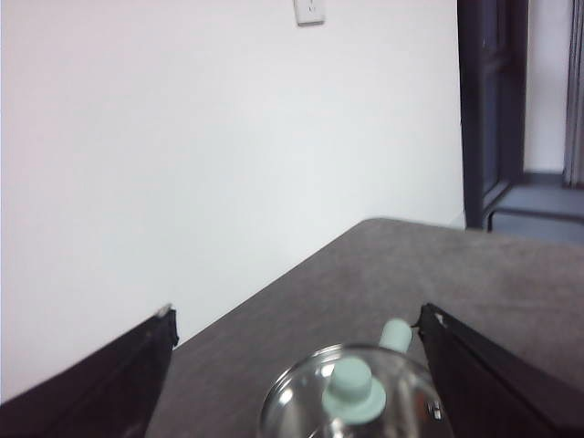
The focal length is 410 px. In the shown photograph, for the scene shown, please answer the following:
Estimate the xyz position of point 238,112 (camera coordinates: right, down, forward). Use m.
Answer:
(-0.108, -0.192, 0.743)

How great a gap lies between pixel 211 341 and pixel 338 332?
0.22 meters

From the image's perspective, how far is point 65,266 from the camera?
56.0 cm

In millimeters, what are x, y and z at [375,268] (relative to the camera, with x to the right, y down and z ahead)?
(157, 101, 848)

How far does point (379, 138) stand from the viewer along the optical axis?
1.11m

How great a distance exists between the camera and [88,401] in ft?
0.26

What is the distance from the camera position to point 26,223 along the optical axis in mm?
518

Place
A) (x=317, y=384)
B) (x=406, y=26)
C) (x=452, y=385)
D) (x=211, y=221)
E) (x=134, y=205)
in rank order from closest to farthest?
(x=452, y=385), (x=317, y=384), (x=134, y=205), (x=211, y=221), (x=406, y=26)

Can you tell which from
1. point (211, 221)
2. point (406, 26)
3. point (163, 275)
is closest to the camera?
point (163, 275)

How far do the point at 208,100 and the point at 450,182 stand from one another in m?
1.09

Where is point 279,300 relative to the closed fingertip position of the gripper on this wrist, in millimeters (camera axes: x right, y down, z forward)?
(-38, 126, 670)

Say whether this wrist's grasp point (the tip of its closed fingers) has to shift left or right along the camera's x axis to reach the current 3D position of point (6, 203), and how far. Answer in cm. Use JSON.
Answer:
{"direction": "left", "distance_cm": 35.2}

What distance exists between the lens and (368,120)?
105.7cm

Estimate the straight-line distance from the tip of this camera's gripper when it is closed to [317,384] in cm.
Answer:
27.7

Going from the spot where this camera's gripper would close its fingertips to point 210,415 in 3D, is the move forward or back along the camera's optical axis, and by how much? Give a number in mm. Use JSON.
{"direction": "forward", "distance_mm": 427}

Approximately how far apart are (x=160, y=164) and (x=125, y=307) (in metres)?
0.23

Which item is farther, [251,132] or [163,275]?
[251,132]

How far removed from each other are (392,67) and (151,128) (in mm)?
728

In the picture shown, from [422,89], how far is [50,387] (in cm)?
131.9

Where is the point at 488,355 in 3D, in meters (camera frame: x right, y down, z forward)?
(0.041, 0.029, 0.089)

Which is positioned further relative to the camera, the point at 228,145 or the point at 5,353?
the point at 228,145

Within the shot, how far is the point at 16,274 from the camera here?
518mm

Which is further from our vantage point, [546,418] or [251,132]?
[251,132]

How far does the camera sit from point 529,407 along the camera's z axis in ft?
0.24

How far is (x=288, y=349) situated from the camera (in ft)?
2.14

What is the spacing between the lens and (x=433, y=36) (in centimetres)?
126.1

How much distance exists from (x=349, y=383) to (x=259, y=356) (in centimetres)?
36.1
